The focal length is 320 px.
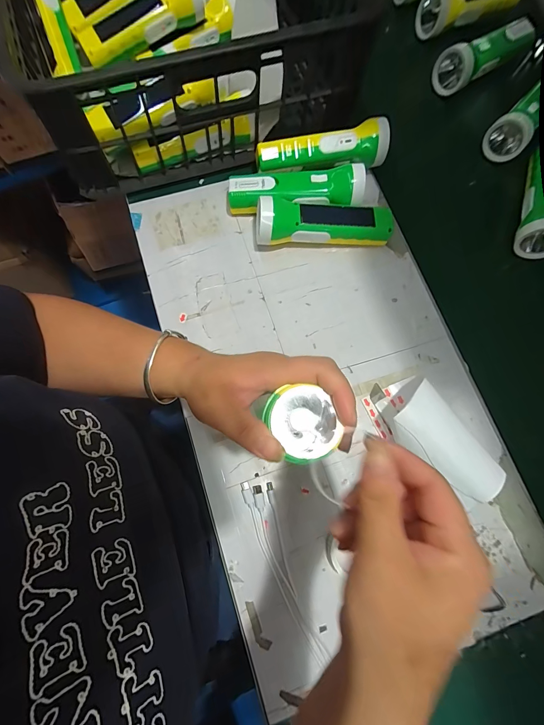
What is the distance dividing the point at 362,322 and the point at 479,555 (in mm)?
285

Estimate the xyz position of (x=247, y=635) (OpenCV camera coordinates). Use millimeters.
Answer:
(-25, 269, 294)

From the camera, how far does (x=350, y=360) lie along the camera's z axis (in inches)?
15.03

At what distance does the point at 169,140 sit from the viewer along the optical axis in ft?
1.30

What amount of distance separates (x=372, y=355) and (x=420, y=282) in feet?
0.40

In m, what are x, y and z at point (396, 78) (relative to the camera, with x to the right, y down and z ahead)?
(0.230, -0.527, 0.633)

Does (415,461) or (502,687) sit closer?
(415,461)

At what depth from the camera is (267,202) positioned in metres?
0.38

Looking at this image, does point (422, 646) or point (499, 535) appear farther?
point (499, 535)

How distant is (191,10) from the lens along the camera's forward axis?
1.397ft

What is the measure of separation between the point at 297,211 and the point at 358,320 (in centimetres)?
14.9

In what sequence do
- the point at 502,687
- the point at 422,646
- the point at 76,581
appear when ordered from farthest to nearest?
the point at 502,687
the point at 76,581
the point at 422,646

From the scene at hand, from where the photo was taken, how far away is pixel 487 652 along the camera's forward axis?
1.010 feet

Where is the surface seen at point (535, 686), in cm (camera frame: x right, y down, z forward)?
(25.8, 31.9, 30.5)

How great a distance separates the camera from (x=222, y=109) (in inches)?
14.80

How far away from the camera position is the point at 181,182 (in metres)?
0.44

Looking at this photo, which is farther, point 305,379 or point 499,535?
point 499,535

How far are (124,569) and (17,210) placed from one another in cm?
91.9

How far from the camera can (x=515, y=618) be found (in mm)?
318

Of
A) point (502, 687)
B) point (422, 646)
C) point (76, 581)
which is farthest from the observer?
point (502, 687)

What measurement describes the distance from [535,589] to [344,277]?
39.5 cm

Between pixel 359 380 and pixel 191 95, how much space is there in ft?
1.27

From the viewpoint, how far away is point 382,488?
0.16m
